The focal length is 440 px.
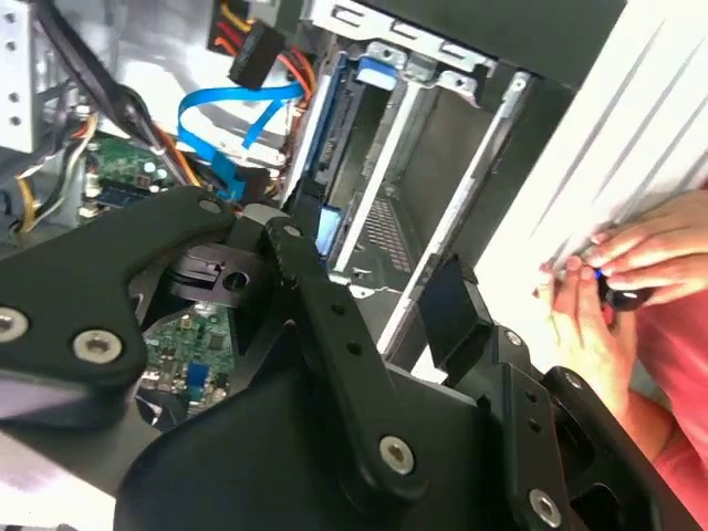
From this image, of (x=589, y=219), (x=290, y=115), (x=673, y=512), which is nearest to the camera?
(x=673, y=512)

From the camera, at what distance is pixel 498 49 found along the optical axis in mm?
177

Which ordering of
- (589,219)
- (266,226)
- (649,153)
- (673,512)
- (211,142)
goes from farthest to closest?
(589,219) → (649,153) → (211,142) → (266,226) → (673,512)

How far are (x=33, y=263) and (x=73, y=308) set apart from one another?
1.1cm

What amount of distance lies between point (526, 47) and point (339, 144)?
91 mm

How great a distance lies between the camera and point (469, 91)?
0.658ft

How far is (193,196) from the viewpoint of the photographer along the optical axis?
10.6 centimetres

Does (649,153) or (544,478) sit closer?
(544,478)

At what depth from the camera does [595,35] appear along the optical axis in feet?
0.583

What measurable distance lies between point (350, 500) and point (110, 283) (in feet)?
0.169

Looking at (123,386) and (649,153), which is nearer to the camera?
(123,386)

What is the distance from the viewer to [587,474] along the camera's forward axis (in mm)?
97

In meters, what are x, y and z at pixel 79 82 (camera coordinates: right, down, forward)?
(-0.146, -0.096, 0.231)

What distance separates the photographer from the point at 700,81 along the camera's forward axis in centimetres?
37.0

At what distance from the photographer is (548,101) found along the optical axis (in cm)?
19.0

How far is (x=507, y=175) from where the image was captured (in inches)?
8.17

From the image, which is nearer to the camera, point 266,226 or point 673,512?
point 673,512

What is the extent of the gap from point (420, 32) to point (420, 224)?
153 mm

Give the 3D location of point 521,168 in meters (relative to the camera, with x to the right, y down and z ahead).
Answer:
(0.080, -0.044, 0.206)

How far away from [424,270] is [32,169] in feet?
0.801

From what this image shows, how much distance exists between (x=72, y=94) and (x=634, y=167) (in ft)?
1.531

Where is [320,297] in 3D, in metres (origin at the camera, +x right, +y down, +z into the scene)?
(-0.007, 0.007, 0.090)

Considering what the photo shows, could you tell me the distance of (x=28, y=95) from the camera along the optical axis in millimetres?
181
